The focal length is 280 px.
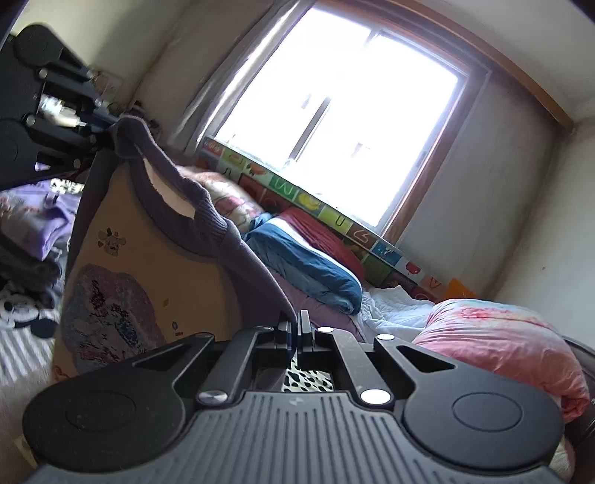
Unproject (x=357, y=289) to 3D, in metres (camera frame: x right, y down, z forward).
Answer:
(0.262, 0.154, 1.112)

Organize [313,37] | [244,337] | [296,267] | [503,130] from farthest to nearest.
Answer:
[313,37] → [503,130] → [296,267] → [244,337]

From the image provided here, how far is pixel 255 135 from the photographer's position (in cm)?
161.2

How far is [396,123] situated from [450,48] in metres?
0.74

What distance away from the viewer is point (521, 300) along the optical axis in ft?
3.49

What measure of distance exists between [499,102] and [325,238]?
1.49 m

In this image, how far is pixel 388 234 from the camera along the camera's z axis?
1.48 m

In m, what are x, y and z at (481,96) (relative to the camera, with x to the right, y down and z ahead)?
(1.191, -0.992, 1.260)

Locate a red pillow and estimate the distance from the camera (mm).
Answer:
(324, 235), 1400 mm

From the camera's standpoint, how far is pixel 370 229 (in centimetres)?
153.8

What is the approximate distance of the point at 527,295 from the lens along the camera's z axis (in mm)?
1039

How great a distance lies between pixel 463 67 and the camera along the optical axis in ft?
4.15

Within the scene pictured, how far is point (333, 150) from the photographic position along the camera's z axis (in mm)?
1569

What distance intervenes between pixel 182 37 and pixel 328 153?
1467mm

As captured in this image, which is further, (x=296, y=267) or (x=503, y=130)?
(x=503, y=130)

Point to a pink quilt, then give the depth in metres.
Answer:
(502, 338), 0.527 metres

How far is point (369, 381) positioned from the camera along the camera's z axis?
6.3 centimetres

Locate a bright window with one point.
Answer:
(335, 111)

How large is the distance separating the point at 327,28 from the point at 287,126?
0.82 meters

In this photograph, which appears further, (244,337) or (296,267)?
(296,267)
